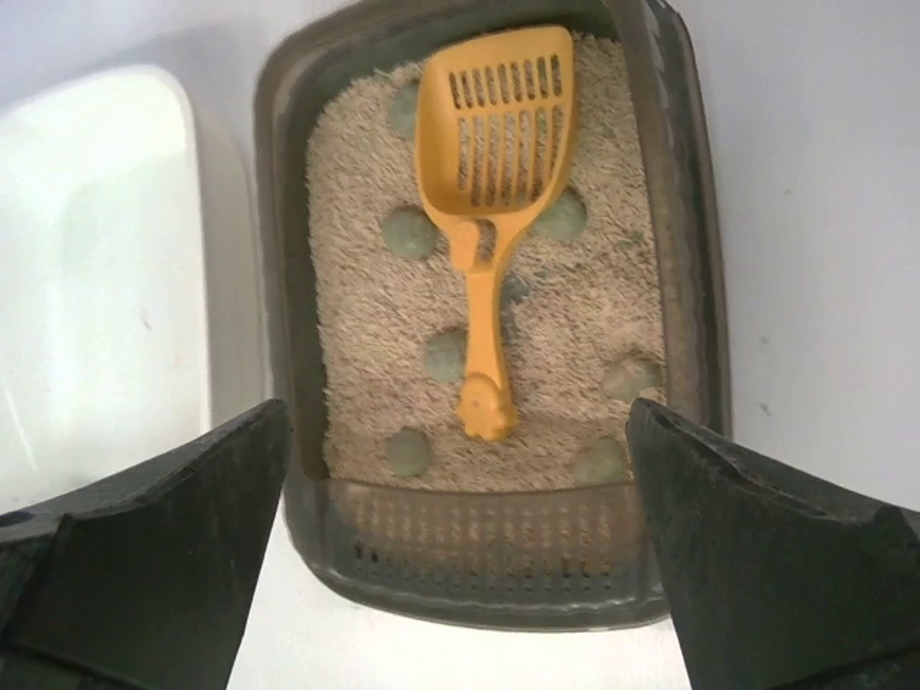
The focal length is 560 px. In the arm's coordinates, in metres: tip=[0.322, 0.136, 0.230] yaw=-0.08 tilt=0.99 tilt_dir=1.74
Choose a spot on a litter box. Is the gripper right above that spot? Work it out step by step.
Litter box: pixel (538, 559)
Going straight down, the gripper lands at: (580, 387)
Error right in the image ≈ -0.013 m
Error up in the image ≈ -0.087 m
Image right, in the arm's axes = (cos(yaw), sin(yaw)) = (cos(-0.08), sin(-0.08)) = (0.997, -0.080)
Image up, in the arm's axes = (-sin(yaw), cos(yaw)) = (0.080, 0.997)
Move = error right · image right + error up · image up = -0.013 · (0.997, -0.080) + (-0.087) · (0.080, 0.997) = (-0.020, -0.086) m
Target = tip + move = (0.322, 0.136) + (-0.020, -0.086) = (0.302, 0.050) m
Distance to move = √((-0.020)² + (-0.086)²) = 0.088 m
Lined up (within 0.02 m)? 0.088 ≥ 0.02, so no
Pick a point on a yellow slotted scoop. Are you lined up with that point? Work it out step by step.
Yellow slotted scoop: pixel (496, 94)
Going straight down, the gripper lands at: (580, 387)
Error right in the image ≈ -0.045 m
Error up in the image ≈ 0.181 m
Image right, in the arm's axes = (cos(yaw), sin(yaw)) = (cos(-0.08), sin(-0.08)) = (0.997, -0.080)
Image up, in the arm's axes = (-sin(yaw), cos(yaw)) = (0.080, 0.997)
Move = error right · image right + error up · image up = -0.045 · (0.997, -0.080) + 0.181 · (0.080, 0.997) = (-0.030, 0.184) m
Target = tip + move = (0.322, 0.136) + (-0.030, 0.184) = (0.292, 0.320) m
Distance to move = √((-0.030)² + 0.184²) = 0.186 m
Lined up (within 0.02 m)? 0.186 ≥ 0.02, so no
